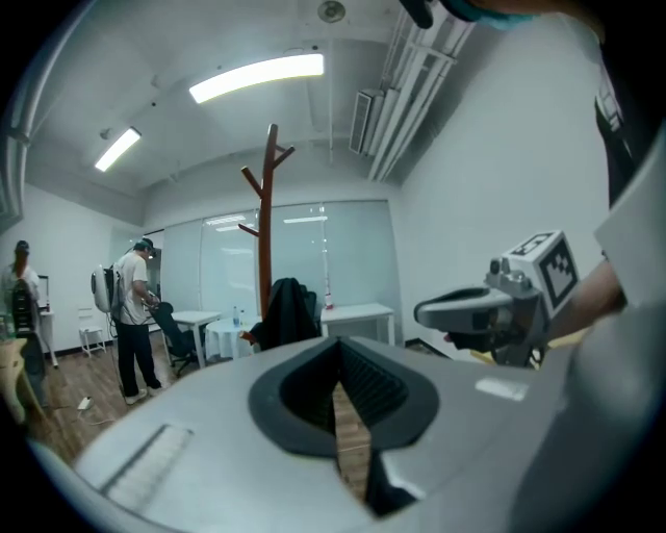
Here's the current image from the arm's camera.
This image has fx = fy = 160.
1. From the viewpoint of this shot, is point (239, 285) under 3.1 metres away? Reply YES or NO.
YES
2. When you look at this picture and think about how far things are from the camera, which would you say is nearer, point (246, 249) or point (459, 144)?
point (459, 144)
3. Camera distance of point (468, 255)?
1.3 metres
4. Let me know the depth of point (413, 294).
2.4 metres
